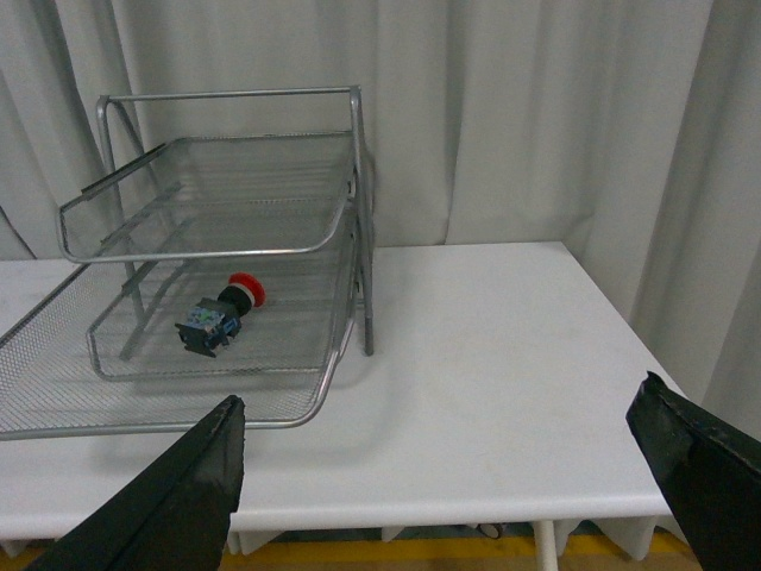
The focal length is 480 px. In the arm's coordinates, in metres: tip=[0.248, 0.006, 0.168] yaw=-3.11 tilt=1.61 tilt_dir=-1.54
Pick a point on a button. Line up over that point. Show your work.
Button: pixel (221, 317)
Going straight down, the gripper lands: below the image
Gap right in the image ≈ -0.188 m
Gap up in the image ≈ 0.357 m
Image right, in the arm's axes = (cos(yaw), sin(yaw)) = (cos(-3.11), sin(-3.11)) = (-1.000, -0.032)
Image up, in the arm's axes = (-sin(yaw), cos(yaw)) = (0.032, -1.000)
Move = gap right × image right + gap up × image up = -0.188 × (-1.000, -0.032) + 0.357 × (0.032, -1.000) = (0.199, -0.351) m
Target = tip + move = (0.248, 0.006) + (0.199, -0.351) = (0.447, -0.345) m
Distance to move = √(0.199² + (-0.351)²) = 0.403 m
Lined up to begin with (within 0.02 m)? 0.403 ≥ 0.02, so no
